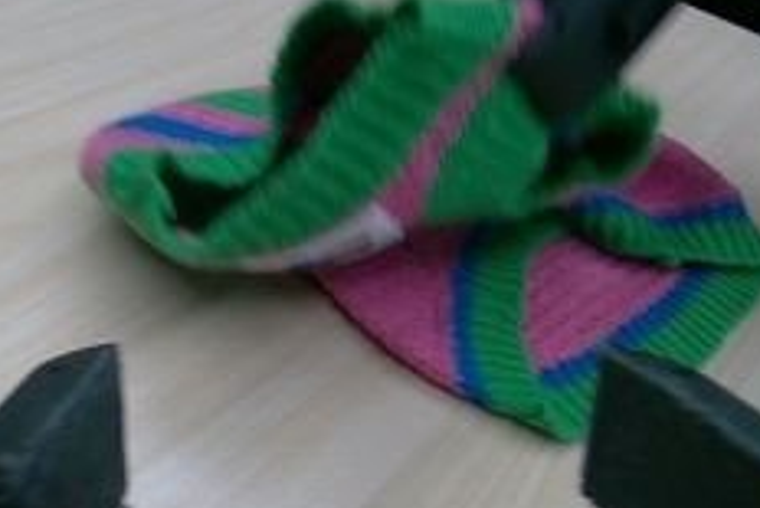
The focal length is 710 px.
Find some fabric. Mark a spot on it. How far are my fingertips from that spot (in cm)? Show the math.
Where the fingertips would meet: pixel (355, 394), depth ≈ 11.4 cm
Fabric: pixel (384, 175), depth ≈ 16.2 cm
Forward = object depth − fingertip depth = 16.2 − 11.4 = 4.8 cm
Right of the fingertips ≈ 1.1 cm
Down from the fingertips ≈ -4.7 cm
Straight-line distance = √(forward² + right² + down²) = √(4.8² + 1.1² + (-4.7)²) = 6.8 cm
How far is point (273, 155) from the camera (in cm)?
19.3
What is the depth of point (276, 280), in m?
0.218
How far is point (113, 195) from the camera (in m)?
0.191
